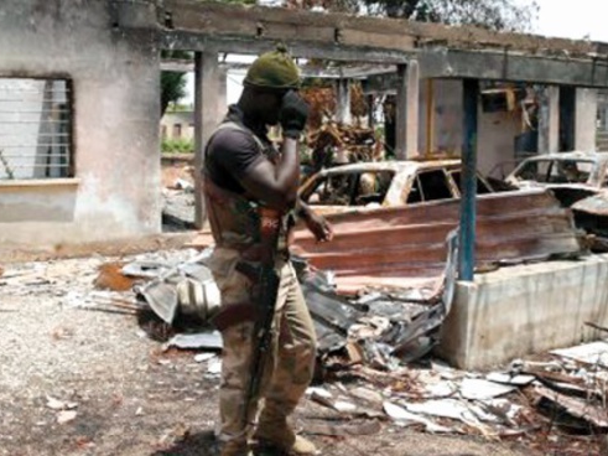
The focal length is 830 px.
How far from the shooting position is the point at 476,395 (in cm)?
526

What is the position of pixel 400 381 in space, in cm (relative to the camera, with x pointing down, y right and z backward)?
(102, 64, -553)

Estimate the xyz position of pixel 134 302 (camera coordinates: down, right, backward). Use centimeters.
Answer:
(68, -153, -743)

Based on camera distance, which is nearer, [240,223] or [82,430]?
[240,223]

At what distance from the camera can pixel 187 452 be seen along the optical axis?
430 cm

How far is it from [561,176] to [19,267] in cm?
764

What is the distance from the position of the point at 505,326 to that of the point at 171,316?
2535 mm

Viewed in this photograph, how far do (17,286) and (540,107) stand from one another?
12.1 m

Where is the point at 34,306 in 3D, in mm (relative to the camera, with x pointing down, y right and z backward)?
(727, -2495, -7579)

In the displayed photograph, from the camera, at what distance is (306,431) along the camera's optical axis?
4.62m

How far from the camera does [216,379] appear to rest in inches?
219

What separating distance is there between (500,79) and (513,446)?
2538 millimetres

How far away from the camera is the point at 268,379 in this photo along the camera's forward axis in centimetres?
391

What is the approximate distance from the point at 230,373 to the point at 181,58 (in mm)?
14694

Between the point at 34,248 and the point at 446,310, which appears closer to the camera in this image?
the point at 446,310

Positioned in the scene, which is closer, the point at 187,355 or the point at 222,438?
the point at 222,438

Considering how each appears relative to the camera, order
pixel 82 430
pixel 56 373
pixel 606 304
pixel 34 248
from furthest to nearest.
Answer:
pixel 34 248
pixel 606 304
pixel 56 373
pixel 82 430

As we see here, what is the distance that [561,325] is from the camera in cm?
631

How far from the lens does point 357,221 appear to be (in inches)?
320

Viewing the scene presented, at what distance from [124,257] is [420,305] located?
4.76 metres

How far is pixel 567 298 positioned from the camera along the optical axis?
6361 mm

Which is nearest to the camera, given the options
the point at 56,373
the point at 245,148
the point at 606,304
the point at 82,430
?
the point at 245,148

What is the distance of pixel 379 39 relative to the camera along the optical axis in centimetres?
1336
